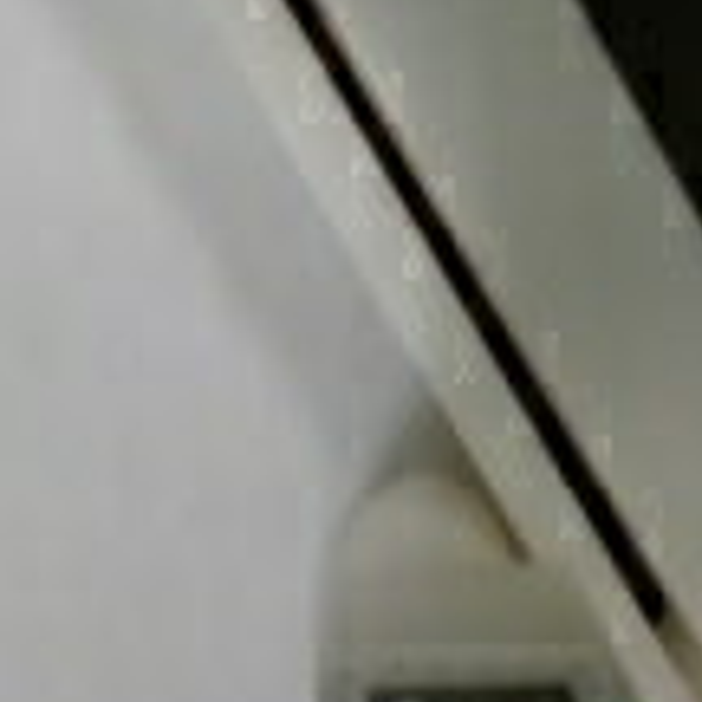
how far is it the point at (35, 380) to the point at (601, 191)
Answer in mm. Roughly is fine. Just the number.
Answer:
77
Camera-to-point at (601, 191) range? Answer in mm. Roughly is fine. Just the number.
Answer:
116
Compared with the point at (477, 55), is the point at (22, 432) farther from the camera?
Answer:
yes
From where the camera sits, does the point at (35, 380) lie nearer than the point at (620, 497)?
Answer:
no
